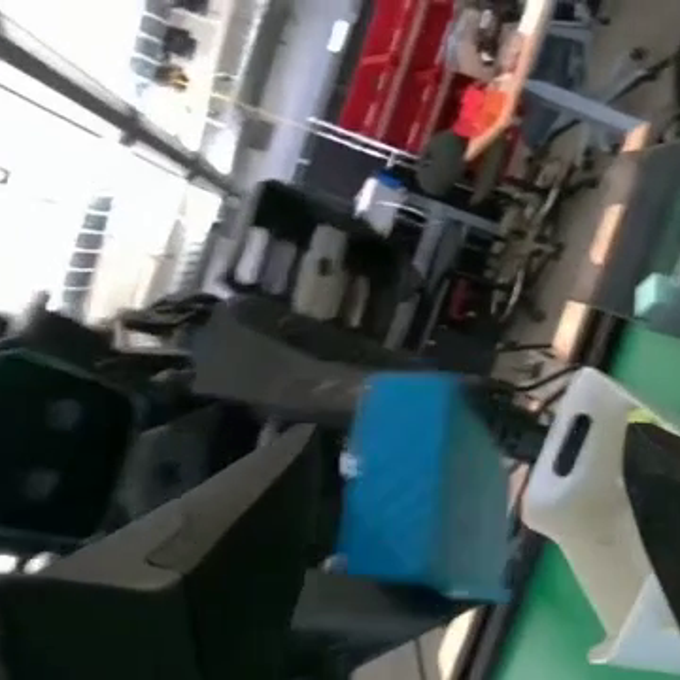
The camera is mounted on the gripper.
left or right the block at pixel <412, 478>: left
